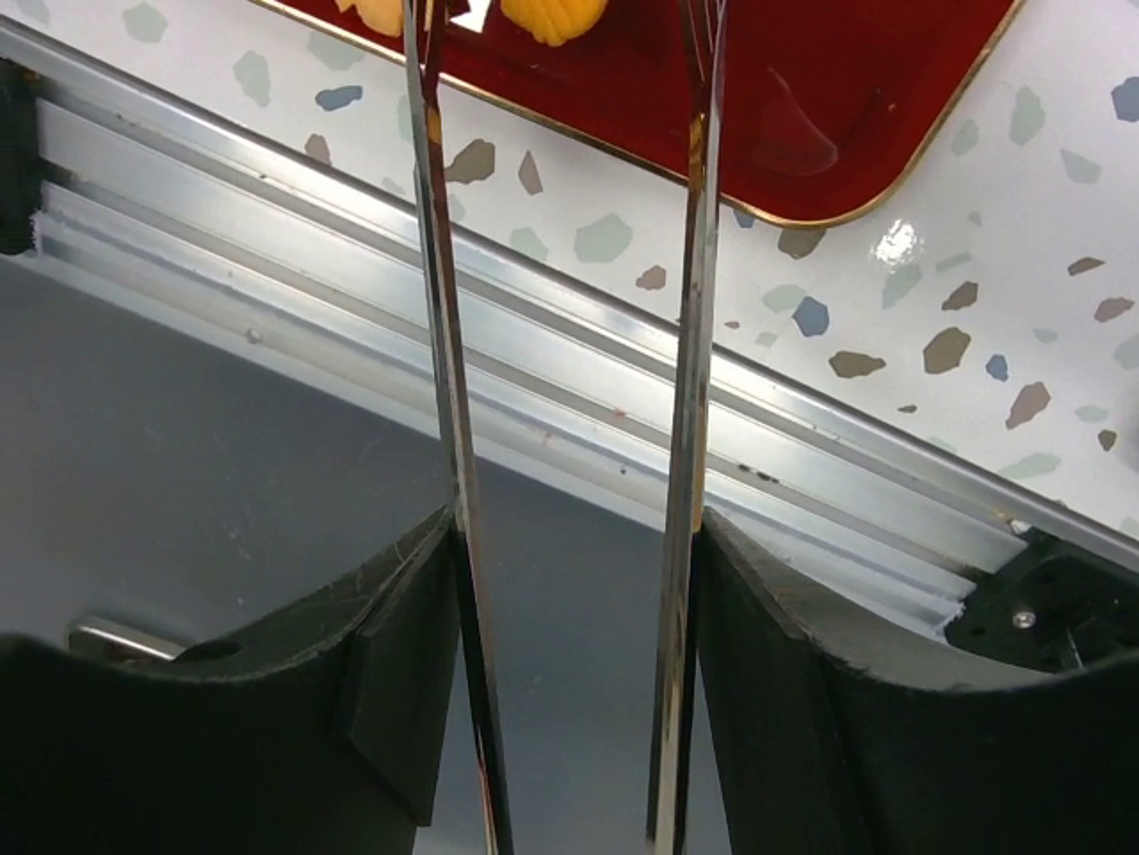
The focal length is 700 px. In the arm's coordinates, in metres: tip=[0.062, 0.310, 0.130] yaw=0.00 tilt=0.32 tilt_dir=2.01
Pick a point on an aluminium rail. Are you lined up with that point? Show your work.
Aluminium rail: pixel (534, 339)
Going straight down, the gripper lands at: (629, 299)
Gap right in the image ≈ -0.035 m
Gap up in the image ≈ -0.017 m
Image right, in the arm's axes = (cos(yaw), sin(yaw)) = (cos(0.00), sin(0.00)) = (1.000, 0.000)
Image up, in the arm's axes = (-sin(yaw), cos(yaw)) = (0.000, 1.000)
Move = gap right × image right + gap up × image up = -0.035 × (1.000, 0.000) + (-0.017) × (0.000, 1.000) = (-0.035, -0.017) m
New position = tip + move = (0.062, 0.310) + (-0.035, -0.017) = (0.027, 0.293) m
Distance to move = √((-0.035)² + (-0.017)²) = 0.039 m
Lined up (within 0.02 m)? 0.039 ≥ 0.02, so no
